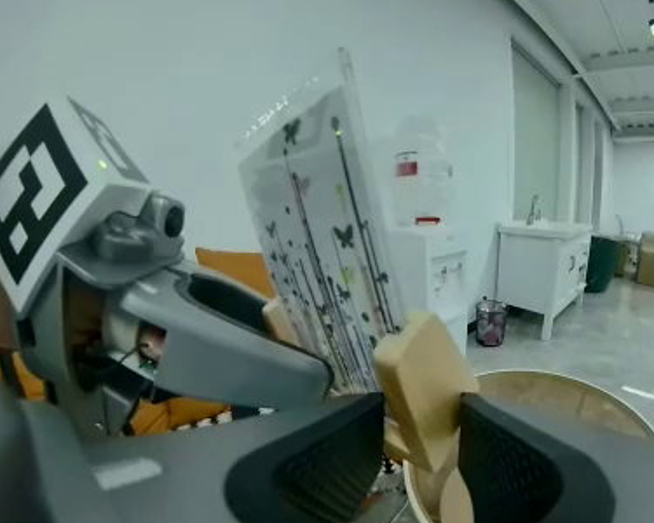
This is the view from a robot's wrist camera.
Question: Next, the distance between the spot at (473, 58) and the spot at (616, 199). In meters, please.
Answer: 4.99m.

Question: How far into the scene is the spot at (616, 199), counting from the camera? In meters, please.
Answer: 3.02m.

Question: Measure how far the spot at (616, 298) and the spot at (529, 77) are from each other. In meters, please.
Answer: 2.54m.

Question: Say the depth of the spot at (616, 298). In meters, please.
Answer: 1.55m.

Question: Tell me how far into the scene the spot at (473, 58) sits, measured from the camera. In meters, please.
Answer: 1.27m.

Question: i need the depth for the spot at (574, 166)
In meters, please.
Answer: 2.23m.

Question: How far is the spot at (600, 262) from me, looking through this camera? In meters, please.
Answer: 1.64m.

